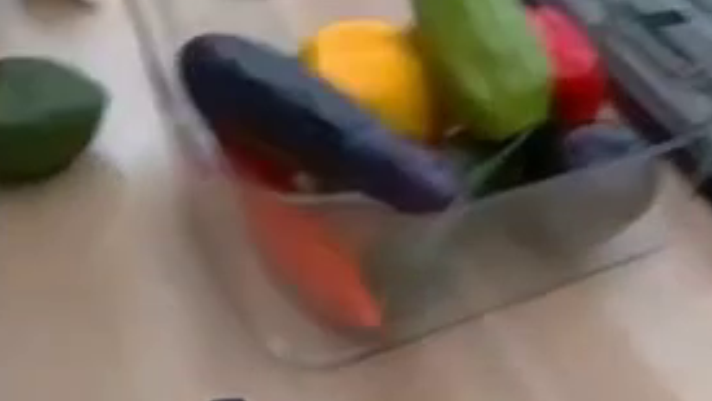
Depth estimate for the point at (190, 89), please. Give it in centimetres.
Approximately 38.3 centimetres.
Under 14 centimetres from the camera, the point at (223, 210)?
No
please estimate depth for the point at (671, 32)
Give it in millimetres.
422 millimetres, roughly.
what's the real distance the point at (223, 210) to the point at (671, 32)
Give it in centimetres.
They're about 24.5 centimetres apart.
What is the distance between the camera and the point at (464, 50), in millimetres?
367 millimetres, roughly.
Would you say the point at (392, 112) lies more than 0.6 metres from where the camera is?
No
